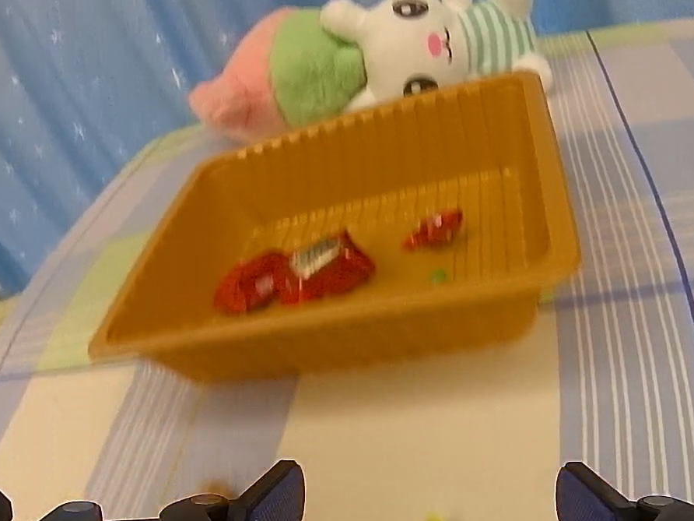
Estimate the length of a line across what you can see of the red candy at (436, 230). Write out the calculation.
Real size ≈ 4.3 cm
Opposite edges: (403, 247), (462, 218)
Apparent size = √((462 - 403)² + (247 - 218)²) = 66 px
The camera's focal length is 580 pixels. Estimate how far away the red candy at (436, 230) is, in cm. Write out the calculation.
Depth = focal length × real size / apparent size = 580 × 4.3 / 66 = 37.8 cm
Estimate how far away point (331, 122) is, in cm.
40.1
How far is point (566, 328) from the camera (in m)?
0.299
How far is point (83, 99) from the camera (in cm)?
76.7
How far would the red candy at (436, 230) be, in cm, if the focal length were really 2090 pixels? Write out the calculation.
Depth = focal length × real size / apparent size = 2090 × 4.3 / 66 = 136.2 cm
